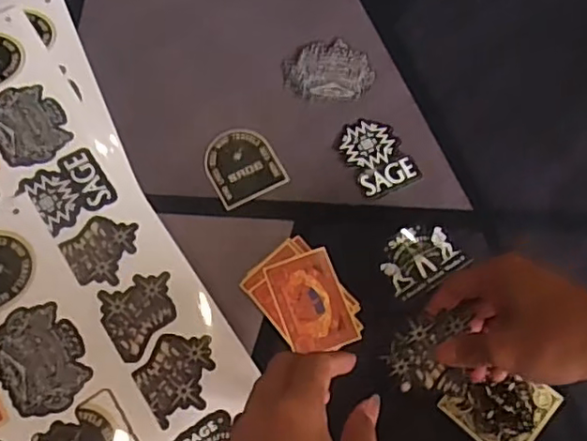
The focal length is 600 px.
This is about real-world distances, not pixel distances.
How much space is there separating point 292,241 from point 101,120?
0.188 metres

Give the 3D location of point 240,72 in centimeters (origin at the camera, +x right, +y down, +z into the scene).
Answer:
(-5.0, -13.8, 56.2)

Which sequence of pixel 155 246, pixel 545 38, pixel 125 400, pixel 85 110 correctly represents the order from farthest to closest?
pixel 545 38 > pixel 85 110 > pixel 155 246 > pixel 125 400

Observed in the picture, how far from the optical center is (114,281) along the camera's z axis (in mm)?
444

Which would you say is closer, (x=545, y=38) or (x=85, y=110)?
(x=85, y=110)

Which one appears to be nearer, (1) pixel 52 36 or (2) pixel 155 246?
(2) pixel 155 246

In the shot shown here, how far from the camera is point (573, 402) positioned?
438 millimetres

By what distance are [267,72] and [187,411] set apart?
1.022 feet

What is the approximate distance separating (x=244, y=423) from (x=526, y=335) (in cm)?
17.2

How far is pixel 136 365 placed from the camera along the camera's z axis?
0.421 m

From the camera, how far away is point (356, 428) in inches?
14.04

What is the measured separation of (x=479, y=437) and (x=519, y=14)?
1.296 ft

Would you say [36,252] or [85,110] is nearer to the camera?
[36,252]

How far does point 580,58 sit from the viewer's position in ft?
1.832

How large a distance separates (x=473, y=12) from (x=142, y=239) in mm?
385

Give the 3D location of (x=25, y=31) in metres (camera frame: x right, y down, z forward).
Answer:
(-0.236, -0.167, 0.529)

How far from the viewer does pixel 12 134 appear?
48.5cm

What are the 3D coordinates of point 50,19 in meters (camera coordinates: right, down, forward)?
(-0.219, -0.181, 0.541)

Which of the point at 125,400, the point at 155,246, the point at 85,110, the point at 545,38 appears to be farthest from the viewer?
the point at 545,38

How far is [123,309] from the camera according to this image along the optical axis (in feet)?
1.431

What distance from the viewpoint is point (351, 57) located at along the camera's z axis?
56.0 cm

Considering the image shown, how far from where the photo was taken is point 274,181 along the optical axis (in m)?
0.517

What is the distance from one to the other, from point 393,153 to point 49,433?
34.4 centimetres
